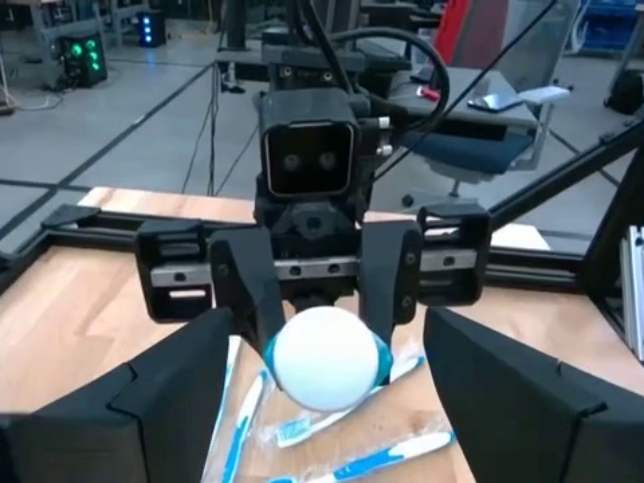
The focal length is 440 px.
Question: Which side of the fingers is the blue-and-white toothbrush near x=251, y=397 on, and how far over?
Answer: left: 41 millimeters

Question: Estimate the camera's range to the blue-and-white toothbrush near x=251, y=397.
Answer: 399 millimeters

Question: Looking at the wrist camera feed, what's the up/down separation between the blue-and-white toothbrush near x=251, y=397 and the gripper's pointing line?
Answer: down: 212 millimeters

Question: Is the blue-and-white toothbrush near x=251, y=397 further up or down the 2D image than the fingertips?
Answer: down

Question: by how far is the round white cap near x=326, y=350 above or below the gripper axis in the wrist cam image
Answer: down: 2 millimeters

